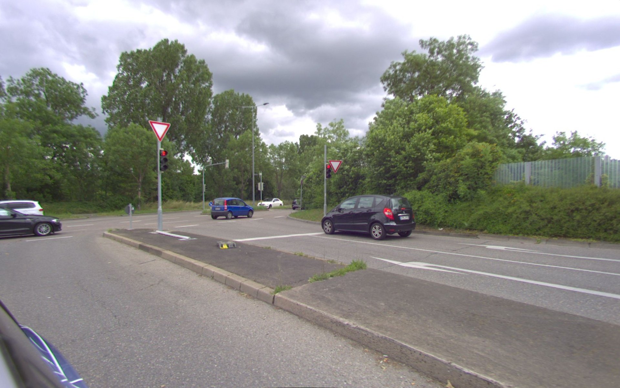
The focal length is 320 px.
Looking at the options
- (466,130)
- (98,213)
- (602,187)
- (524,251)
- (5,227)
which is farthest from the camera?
(98,213)

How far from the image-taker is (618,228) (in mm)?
8829

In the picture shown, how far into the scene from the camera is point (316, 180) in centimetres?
2440

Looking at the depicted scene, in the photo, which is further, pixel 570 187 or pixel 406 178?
pixel 406 178

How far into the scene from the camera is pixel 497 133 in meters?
24.2

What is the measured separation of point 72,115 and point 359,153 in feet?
140

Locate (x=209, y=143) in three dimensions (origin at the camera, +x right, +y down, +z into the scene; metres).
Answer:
(-19.67, -9.95, 66.24)

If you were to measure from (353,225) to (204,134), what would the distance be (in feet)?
161

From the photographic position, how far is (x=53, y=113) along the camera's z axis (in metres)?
40.6

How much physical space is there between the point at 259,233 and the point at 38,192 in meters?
37.8

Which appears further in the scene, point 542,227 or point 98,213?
point 98,213

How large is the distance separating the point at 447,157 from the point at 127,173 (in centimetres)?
3878

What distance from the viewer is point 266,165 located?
163 feet

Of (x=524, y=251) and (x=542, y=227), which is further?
(x=542, y=227)

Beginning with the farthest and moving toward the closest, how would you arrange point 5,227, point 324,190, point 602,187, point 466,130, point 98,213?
point 98,213
point 324,190
point 466,130
point 5,227
point 602,187

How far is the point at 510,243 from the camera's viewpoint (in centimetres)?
955

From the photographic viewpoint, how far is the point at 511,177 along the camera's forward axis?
47.6 ft

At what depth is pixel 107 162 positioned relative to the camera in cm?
3493

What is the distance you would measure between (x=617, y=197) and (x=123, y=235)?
50.8 ft

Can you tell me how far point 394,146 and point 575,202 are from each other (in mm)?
7634

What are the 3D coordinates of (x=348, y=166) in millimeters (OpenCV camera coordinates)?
(2788, -1686, 20712)

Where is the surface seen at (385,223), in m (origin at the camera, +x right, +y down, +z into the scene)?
(2.71, 1.00, 10.94)

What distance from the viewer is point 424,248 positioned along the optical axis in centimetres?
875
